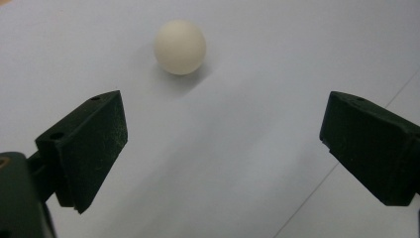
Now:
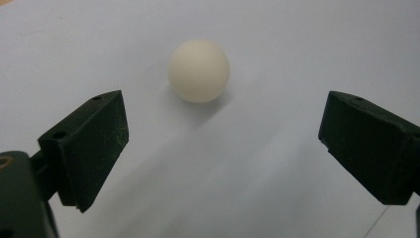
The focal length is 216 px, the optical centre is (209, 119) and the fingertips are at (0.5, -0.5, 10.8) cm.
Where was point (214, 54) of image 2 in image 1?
[191, 30]
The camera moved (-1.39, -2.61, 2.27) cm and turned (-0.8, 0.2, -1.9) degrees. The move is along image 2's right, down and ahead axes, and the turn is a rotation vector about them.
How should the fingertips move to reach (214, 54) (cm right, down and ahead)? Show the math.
In image 1: (191, 30)
Lens distortion: small
Without the rotation = (191, 30) rotated by (0.8, -0.2, 1.9) degrees = (193, 26)
Parallax in y = 26 - 54 = -28 px
Pixels from centre = 26 - 119 = -93 px
Depth = (focal length * move down - pixels from centre * move ahead) / parallax = (216 * (-2.61) - (-93) * 2.27) / (-28) = (-563.76 - (-211.11)) / (-28) = -352.65 / (-28) = 12.6 cm
Right of the camera = (x - centre x) * depth / focal length = (214 - 209) * 12.6 / 216 = 0.3 cm
Down from the camera = (y - centre y) * depth / focal length = (54 - 119) * 12.6 / 216 = -3.8 cm
From the fingertips = (right, down, depth) - fingertips = (0.3, -3.8, 12.6) - (0.5, -0.5, 10.8) = (-0.2, -3.3, 1.8) cm
Between the fingers? no
